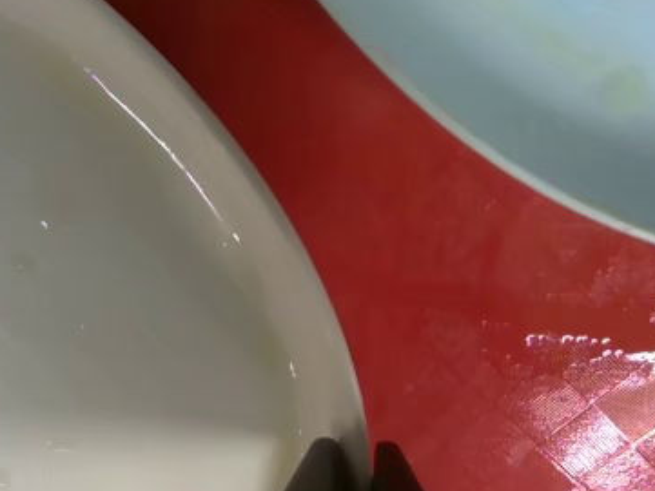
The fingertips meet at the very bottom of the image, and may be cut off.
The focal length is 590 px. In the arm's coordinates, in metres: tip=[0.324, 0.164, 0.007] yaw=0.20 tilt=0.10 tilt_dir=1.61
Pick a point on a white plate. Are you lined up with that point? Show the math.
White plate: pixel (66, 381)
Spot straight below the gripper: (352, 422)
Gap right in the image ≈ -0.049 m
Gap up in the image ≈ 0.010 m
Image right, in the arm's axes = (cos(yaw), sin(yaw)) = (cos(0.20), sin(0.20)) = (0.980, 0.199)
Image up, in the arm's axes = (-sin(yaw), cos(yaw)) = (-0.199, 0.980)
Move = gap right · image right + gap up · image up = -0.049 · (0.980, 0.199) + 0.010 · (-0.199, 0.980) = (-0.050, 0.000) m
Goal = tip + move = (0.324, 0.164) + (-0.050, 0.000) = (0.274, 0.164) m
Distance to move = √((-0.050)² + 0.000²) = 0.050 m
Lined up (within 0.02 m)? 0.050 ≥ 0.02, so no
